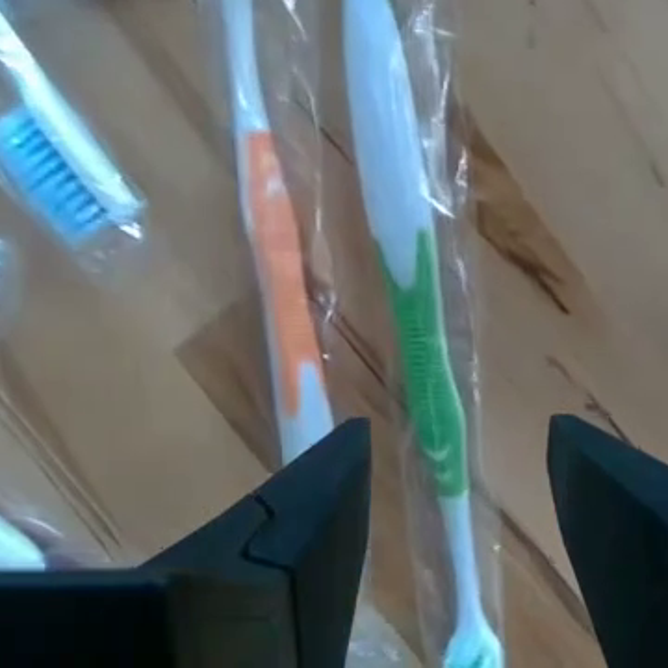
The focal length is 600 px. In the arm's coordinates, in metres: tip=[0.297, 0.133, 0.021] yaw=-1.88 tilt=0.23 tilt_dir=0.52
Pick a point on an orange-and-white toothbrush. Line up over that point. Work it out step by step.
Orange-and-white toothbrush: pixel (281, 279)
Spot straight below the gripper: (481, 391)
Error right in the image ≈ -0.045 m
Error up in the image ≈ 0.025 m
Image right, in the arm's axes = (cos(yaw), sin(yaw)) = (cos(-1.88), sin(-1.88)) = (-0.304, -0.953)
Image up, in the arm's axes = (-sin(yaw), cos(yaw)) = (0.953, -0.304)
Move = error right × image right + error up × image up = -0.045 × (-0.304, -0.953) + 0.025 × (0.953, -0.304) = (0.038, 0.035) m
Goal = tip + move = (0.297, 0.133) + (0.038, 0.035) = (0.335, 0.168) m
Distance to move = √(0.038² + 0.035²) = 0.052 m
Already lined up (within 0.02 m)? 0.052 ≥ 0.02, so no
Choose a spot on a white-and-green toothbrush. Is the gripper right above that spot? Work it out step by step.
White-and-green toothbrush: pixel (429, 353)
Spot straight below the gripper: (481, 391)
Error right in the image ≈ -0.011 m
Error up in the image ≈ 0.010 m
Image right, in the arm's axes = (cos(yaw), sin(yaw)) = (cos(-1.88), sin(-1.88)) = (-0.304, -0.953)
Image up, in the arm's axes = (-sin(yaw), cos(yaw)) = (0.953, -0.304)
Move = error right × image right + error up × image up = -0.011 × (-0.304, -0.953) + 0.010 × (0.953, -0.304) = (0.013, 0.007) m
Goal = tip + move = (0.297, 0.133) + (0.013, 0.007) = (0.310, 0.140) m
Distance to move = √(0.013² + 0.007²) = 0.015 m
Lined up (within 0.02 m)? 0.015 < 0.02, so yes
